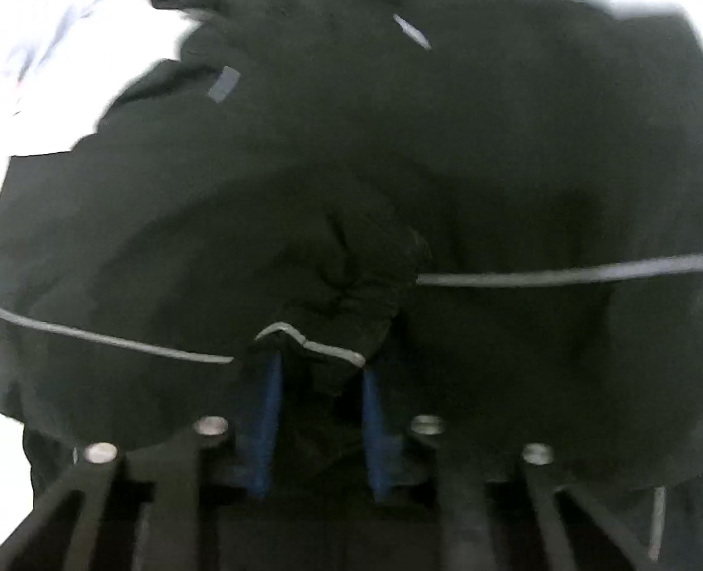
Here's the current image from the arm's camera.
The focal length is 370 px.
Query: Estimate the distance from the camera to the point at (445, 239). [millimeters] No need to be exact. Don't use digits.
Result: one hundred sixty-three millimetres
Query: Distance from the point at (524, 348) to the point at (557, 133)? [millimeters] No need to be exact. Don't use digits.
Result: one hundred eleven millimetres
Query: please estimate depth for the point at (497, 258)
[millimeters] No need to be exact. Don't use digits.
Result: one hundred fifty-eight millimetres
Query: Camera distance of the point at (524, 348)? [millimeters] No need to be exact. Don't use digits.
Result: one hundred forty-six millimetres
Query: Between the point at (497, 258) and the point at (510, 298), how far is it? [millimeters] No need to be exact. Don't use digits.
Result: nineteen millimetres
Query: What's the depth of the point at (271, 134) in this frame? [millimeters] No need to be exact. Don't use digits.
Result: one hundred ninety millimetres
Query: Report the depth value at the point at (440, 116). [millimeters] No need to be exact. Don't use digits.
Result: one hundred seventy-three millimetres
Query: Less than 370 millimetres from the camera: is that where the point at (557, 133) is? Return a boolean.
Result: true
